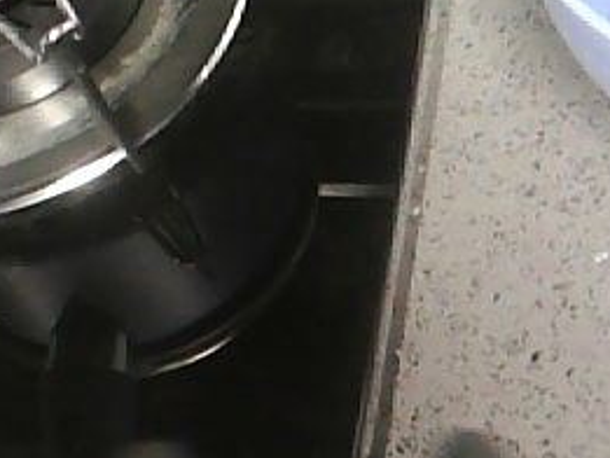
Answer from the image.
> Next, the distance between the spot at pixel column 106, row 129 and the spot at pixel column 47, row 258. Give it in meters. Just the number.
0.043
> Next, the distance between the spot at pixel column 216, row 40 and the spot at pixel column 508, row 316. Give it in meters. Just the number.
0.134
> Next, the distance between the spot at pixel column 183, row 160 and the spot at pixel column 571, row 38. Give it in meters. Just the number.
0.130
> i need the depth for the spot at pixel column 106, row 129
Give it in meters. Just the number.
0.351
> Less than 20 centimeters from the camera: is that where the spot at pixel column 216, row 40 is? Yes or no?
no
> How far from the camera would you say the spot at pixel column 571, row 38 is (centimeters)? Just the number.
28.3
